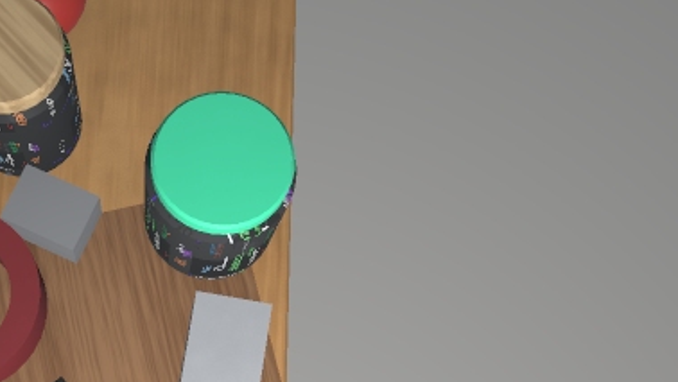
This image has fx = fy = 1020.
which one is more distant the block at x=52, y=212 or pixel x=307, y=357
Pixel x=307, y=357, I'd say.

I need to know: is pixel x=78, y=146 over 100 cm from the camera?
No.

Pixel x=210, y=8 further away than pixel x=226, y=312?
Yes.

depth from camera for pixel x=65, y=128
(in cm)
Roughly 62.1 cm from the viewpoint.

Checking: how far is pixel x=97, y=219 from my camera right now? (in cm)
It's 66.0 cm away.

